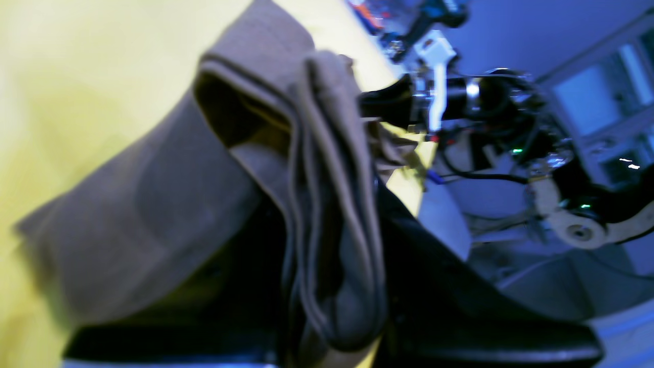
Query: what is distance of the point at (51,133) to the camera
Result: Approximately 140 mm
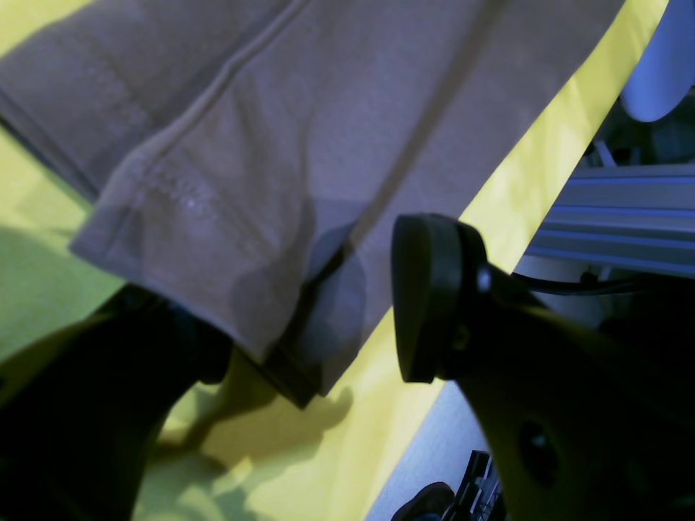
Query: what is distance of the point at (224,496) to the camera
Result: Approximately 147 mm
